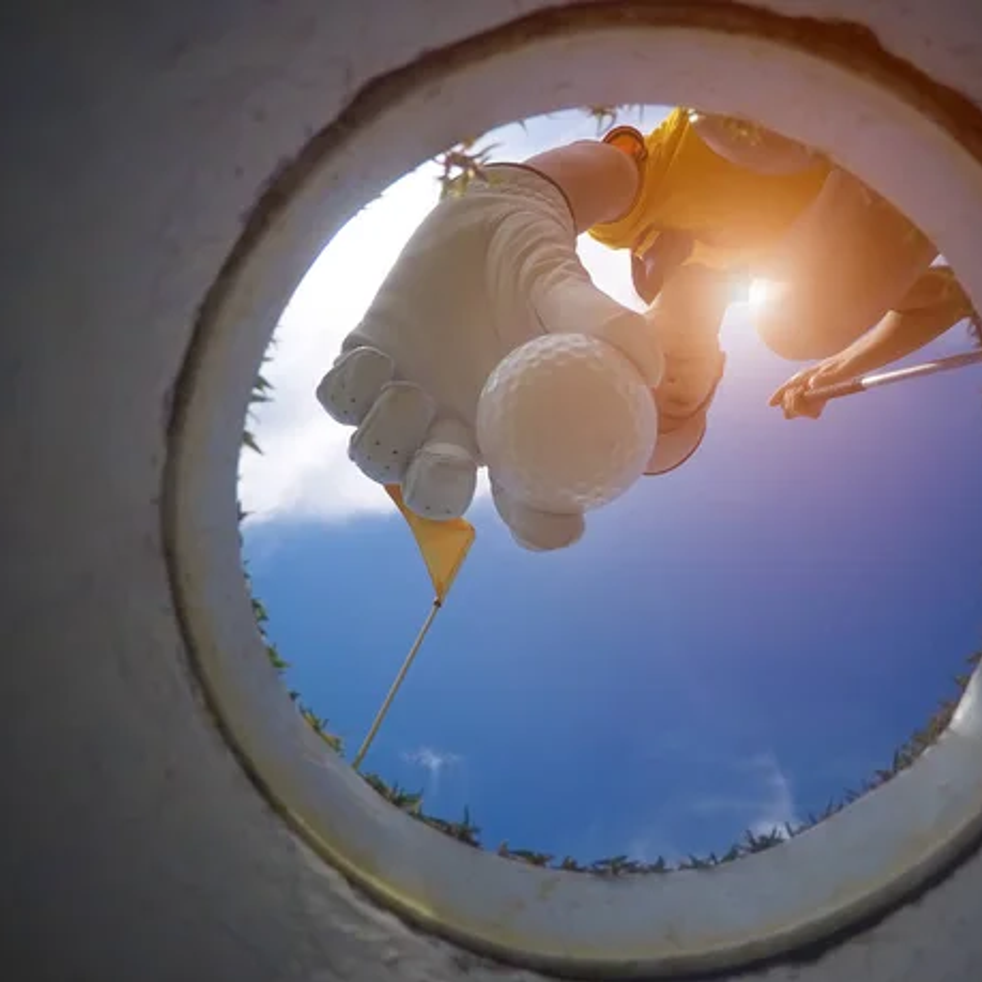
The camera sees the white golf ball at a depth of 27.1 cm.
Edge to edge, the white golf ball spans 4.3 cm.
